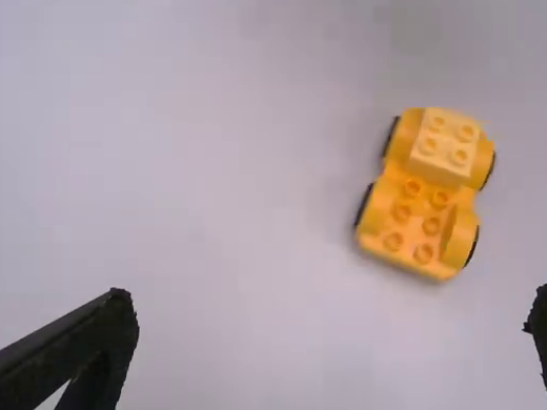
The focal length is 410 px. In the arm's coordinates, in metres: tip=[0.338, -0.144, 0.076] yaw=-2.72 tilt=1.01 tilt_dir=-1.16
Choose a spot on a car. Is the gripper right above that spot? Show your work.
Car: pixel (420, 201)
Spot straight below the gripper: (331, 362)
Error right in the picture ≈ 0.046 m
Error up in the picture ≈ 0.074 m
Picture right, in the arm's axes = (cos(yaw), sin(yaw)) = (cos(-2.72), sin(-2.72)) = (-0.912, -0.409)
Picture up, in the arm's axes = (-sin(yaw), cos(yaw)) = (0.409, -0.912)
Move = error right × picture right + error up × picture up = 0.046 × (-0.912, -0.409) + 0.074 × (0.409, -0.912) = (-0.012, -0.086) m
Goal = tip + move = (0.338, -0.144) + (-0.012, -0.086) = (0.326, -0.230) m
Distance to move = √((-0.012)² + (-0.086)²) = 0.087 m
Lined up (within 0.02 m)? 0.087 ≥ 0.02, so no
